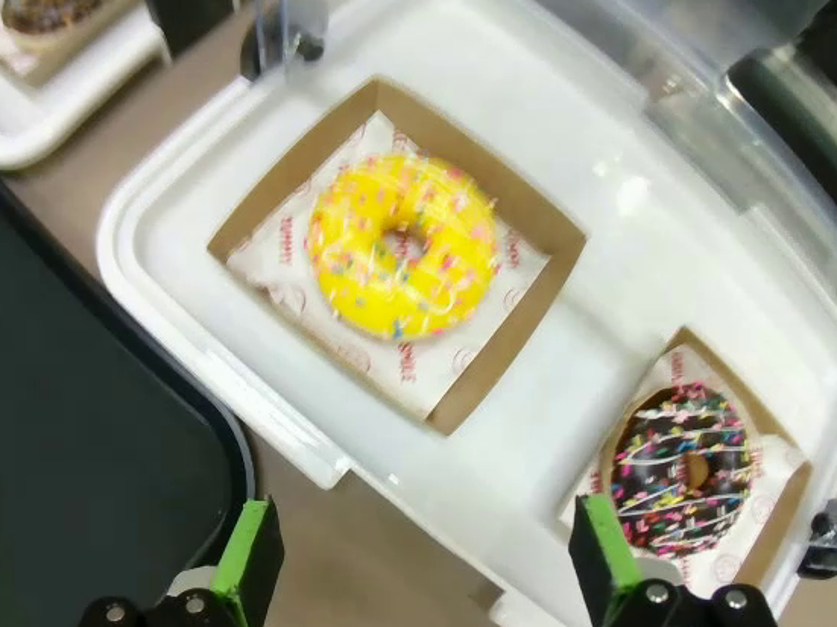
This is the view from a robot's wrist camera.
the yellow-glazed sprinkled donut at [401, 301] grasp width: 3.4 inches
distance from the yellow-glazed sprinkled donut at [401, 301] to the black tray at [85, 475]: 7.3 inches
